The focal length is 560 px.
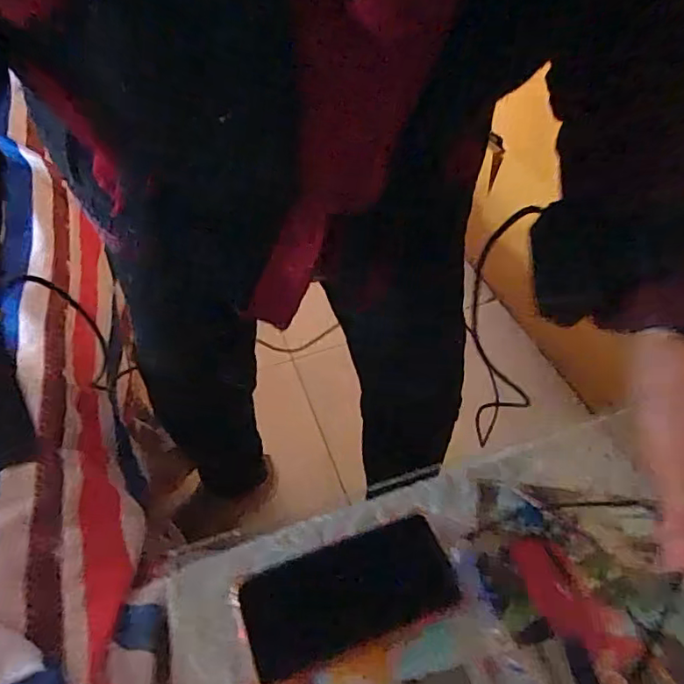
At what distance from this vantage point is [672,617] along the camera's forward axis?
0.38 metres

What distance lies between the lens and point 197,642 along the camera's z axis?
0.40m

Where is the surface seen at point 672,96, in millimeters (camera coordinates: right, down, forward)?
(169, -125, 285)

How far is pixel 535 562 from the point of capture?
0.42 metres

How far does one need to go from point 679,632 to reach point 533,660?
10.1cm

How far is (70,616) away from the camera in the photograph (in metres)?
0.41

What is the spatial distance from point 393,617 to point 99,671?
0.20 meters

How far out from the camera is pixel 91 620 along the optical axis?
41.2 centimetres

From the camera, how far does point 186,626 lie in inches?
15.89

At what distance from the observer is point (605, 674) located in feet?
1.20

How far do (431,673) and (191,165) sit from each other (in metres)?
0.39

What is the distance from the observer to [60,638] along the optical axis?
0.39m

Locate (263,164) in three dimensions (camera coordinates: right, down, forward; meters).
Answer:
(-0.058, -0.131, 0.414)

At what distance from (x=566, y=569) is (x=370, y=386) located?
1.096 ft

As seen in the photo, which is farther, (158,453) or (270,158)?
(158,453)

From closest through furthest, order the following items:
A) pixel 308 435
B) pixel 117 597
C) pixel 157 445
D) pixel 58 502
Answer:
1. pixel 117 597
2. pixel 58 502
3. pixel 157 445
4. pixel 308 435

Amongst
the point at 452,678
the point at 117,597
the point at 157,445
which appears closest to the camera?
the point at 452,678

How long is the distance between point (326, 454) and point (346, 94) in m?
0.69

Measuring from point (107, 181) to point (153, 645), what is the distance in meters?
0.34

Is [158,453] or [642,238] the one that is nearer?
[642,238]

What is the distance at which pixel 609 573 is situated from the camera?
40.9 centimetres

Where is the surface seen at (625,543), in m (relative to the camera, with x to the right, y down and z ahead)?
(0.214, 0.151, 0.420)

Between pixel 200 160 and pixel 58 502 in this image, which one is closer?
pixel 200 160
